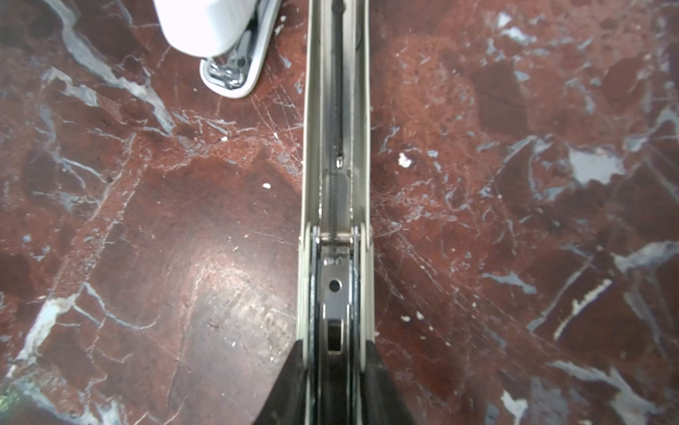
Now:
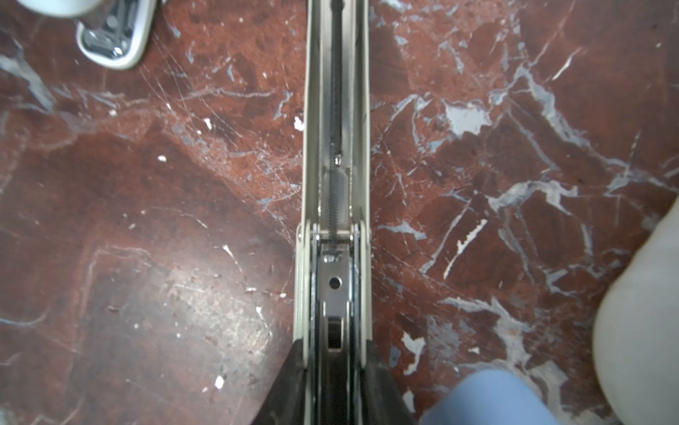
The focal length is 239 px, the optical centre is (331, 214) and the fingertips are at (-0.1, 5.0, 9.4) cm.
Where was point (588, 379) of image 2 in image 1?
out of view
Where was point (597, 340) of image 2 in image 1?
out of view
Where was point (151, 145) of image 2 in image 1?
[257, 172]
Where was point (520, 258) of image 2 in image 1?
[650, 328]
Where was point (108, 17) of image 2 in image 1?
[231, 51]
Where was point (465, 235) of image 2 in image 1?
[583, 294]
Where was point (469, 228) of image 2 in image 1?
[589, 288]
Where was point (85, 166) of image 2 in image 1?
[197, 188]
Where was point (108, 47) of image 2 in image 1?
[227, 79]
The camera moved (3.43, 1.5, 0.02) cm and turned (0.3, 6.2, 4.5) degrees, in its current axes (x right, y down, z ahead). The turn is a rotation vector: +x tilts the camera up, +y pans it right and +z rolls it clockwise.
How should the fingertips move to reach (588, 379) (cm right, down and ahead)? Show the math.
Same point in image 1: out of view, so can't triangulate
Estimated depth ≈ 10.7 cm
Right of the camera ≈ 11.6 cm
Down from the camera ≈ 6.9 cm
Offset = (right, down, depth) − fingertips = (11.6, 6.9, 10.7) − (-0.1, 5.0, 9.4) = (11.7, 1.9, 1.3) cm
Would closing now pinch that exact spot? no
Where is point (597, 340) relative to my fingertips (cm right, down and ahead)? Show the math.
Same point in image 1: out of view, so can't triangulate
Estimated depth ≈ 9.8 cm
Right of the camera ≈ 11.0 cm
Down from the camera ≈ 4.9 cm
Offset = (right, down, depth) − fingertips = (11.0, 4.9, 9.8) − (-0.1, 5.0, 9.4) = (11.1, -0.1, 0.4) cm
Would closing now pinch that exact spot? no
